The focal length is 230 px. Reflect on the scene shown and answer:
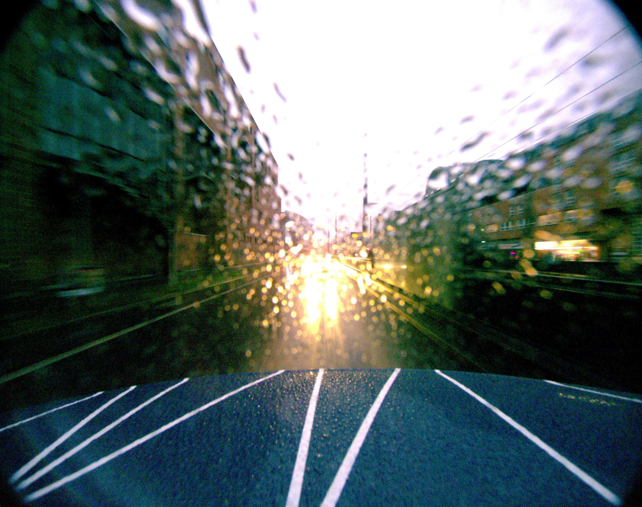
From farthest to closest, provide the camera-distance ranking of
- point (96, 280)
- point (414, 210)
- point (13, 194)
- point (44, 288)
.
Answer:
point (44, 288)
point (13, 194)
point (96, 280)
point (414, 210)

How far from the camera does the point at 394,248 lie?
27.0 feet

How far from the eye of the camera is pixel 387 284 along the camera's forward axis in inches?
357

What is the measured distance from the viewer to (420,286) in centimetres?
609

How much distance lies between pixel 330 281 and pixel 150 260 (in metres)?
12.3

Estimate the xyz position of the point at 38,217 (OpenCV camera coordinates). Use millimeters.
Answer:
(-10316, -1406, 8194)

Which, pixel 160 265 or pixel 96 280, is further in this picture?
pixel 160 265

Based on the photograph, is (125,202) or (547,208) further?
(547,208)

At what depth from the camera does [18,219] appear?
7659 millimetres

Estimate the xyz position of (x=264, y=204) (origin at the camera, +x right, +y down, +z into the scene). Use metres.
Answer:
(-9.80, -8.62, 38.11)

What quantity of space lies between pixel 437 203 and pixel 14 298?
77.7 m

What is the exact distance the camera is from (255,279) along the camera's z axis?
3283cm

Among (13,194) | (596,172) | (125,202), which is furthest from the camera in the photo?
(596,172)

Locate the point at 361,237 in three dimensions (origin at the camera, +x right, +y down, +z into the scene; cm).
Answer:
(333, -157, 1893)

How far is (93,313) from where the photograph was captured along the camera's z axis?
6698 mm

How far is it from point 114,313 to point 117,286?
620 cm

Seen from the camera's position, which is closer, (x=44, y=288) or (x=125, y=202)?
(x=44, y=288)

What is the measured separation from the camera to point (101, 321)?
6.26 metres

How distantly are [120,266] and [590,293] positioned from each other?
2271cm

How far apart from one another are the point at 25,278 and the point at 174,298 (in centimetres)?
458

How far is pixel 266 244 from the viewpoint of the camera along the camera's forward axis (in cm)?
3941

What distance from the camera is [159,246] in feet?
50.7

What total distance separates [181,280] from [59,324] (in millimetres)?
8883
